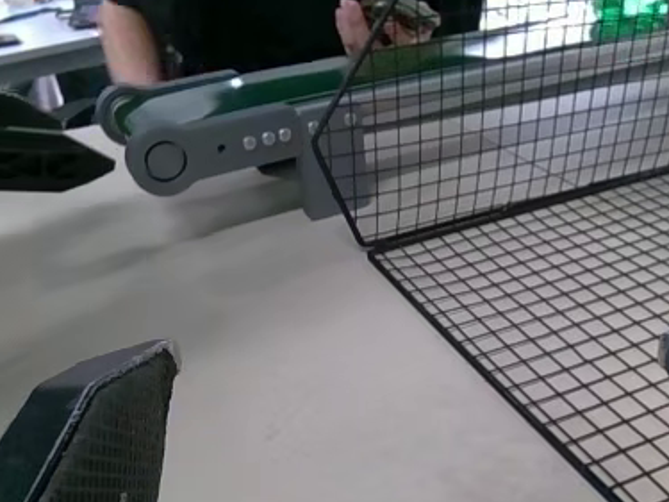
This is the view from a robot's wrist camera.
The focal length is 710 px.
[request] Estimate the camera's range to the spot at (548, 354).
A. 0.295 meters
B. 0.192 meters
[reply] A
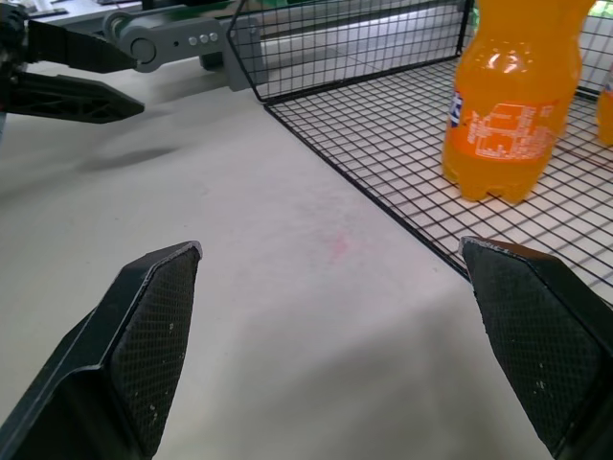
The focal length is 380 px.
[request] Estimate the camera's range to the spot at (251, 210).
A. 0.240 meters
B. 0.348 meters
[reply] A
